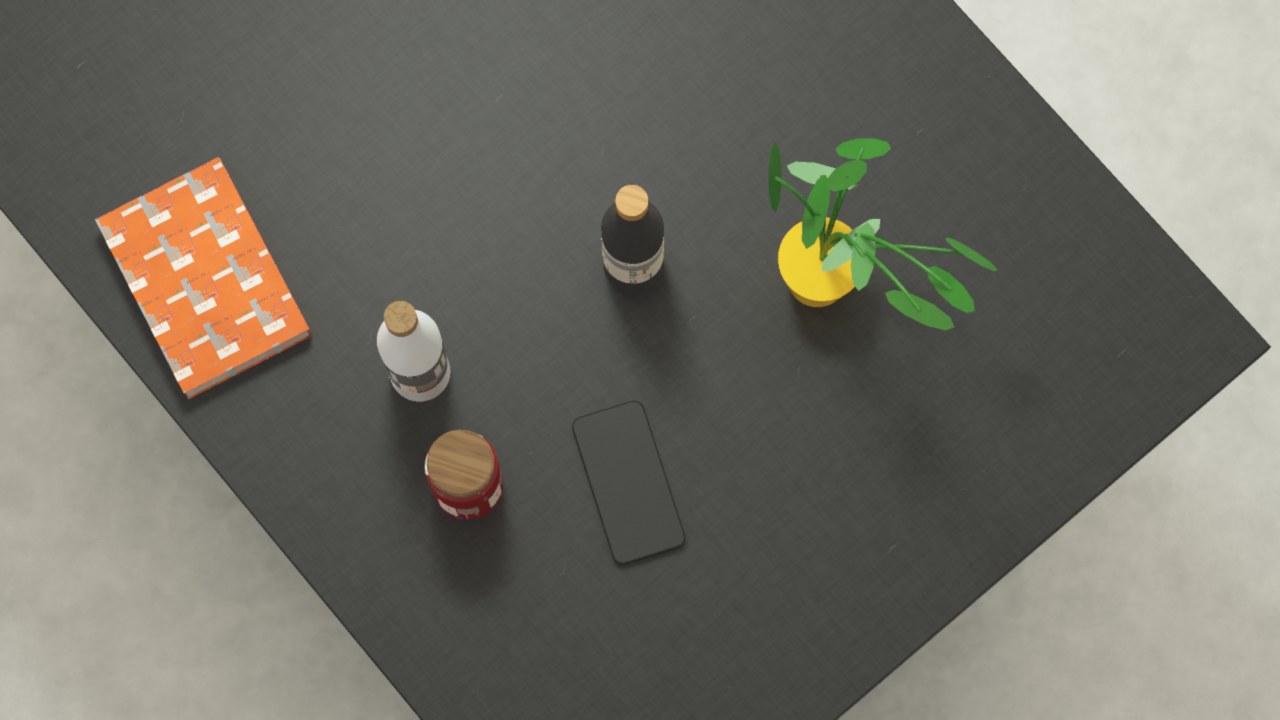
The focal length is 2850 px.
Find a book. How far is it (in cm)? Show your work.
Location: (203, 278)
Endpoints: (158, 188), (249, 367)
Size in pixels = sqrt((249 - 158)^2 + (367 - 188)^2) = 201 px
Actual size ≈ 20.6 cm
Distance = focal length * actual size / size in pixels = 2850 * 20.6 / 201 = 292.1 cm
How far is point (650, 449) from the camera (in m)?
2.80
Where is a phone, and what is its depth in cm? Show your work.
Location: (628, 482)
Endpoints: (605, 409), (651, 555)
Size in pixels = sqrt((651 - 605)^2 + (555 - 409)^2) = 153 px
Actual size ≈ 15.2 cm
Distance = focal length * actual size / size in pixels = 2850 * 15.2 / 153 = 283.1 cm
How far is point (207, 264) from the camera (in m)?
2.82
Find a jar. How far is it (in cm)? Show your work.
Location: (464, 474)
Endpoints: (430, 485), (498, 463)
Size in pixels = sqrt((498 - 430)^2 + (485 - 463)^2) = 71 px
Actual size ≈ 6.6 cm
Distance = focal length * actual size / size in pixels = 2850 * 6.6 / 71 = 264.9 cm
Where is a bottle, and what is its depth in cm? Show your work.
Location: (413, 352)
Endpoints: (383, 362), (441, 339)
Size in pixels = sqrt((441 - 383)^2 + (362 - 339)^2) = 62 px
Actual size ≈ 5.9 cm
Distance = focal length * actual size / size in pixels = 2850 * 5.9 / 62 = 271.2 cm
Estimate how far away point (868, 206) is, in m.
2.86
